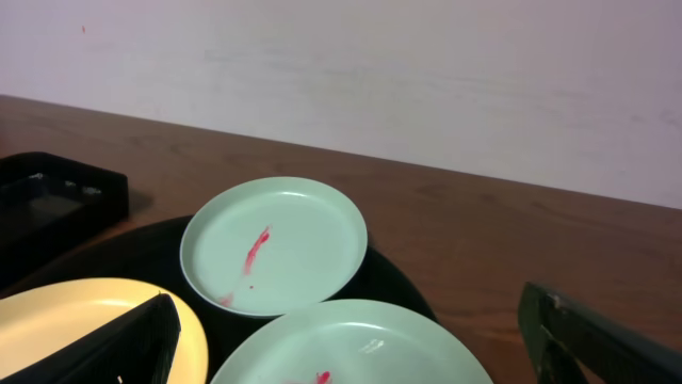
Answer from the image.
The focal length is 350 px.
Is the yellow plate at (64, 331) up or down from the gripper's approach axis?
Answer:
down
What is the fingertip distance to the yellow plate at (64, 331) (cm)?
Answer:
28.0
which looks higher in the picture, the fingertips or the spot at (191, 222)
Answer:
the spot at (191, 222)
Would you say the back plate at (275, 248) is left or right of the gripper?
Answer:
left
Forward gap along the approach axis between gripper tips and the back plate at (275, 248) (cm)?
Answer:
22.2
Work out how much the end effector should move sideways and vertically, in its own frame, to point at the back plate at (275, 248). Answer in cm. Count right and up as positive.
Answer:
[-6.5, -12.7]
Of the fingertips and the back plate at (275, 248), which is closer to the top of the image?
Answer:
the back plate at (275, 248)
